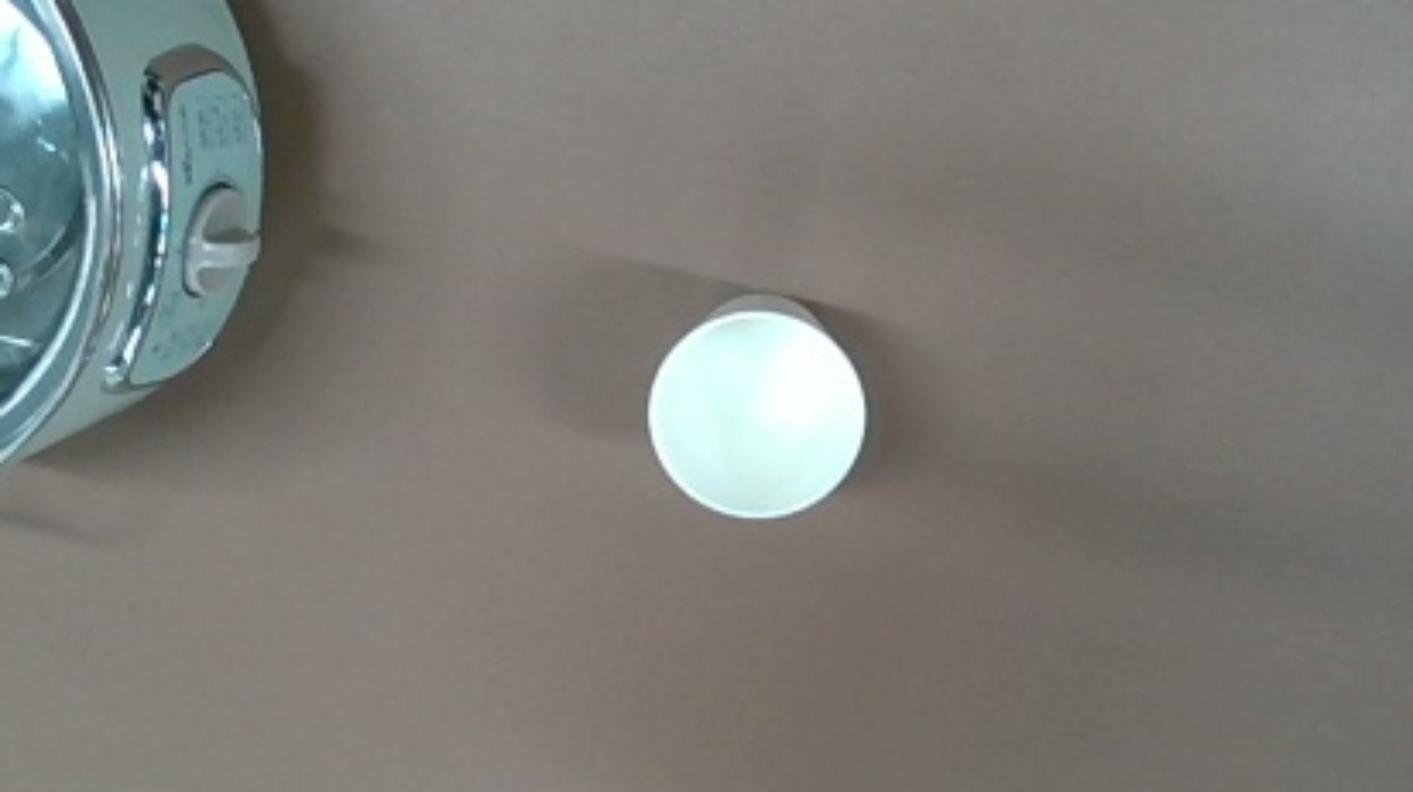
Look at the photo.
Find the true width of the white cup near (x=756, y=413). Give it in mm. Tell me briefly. About 76 millimeters, judging by the image.
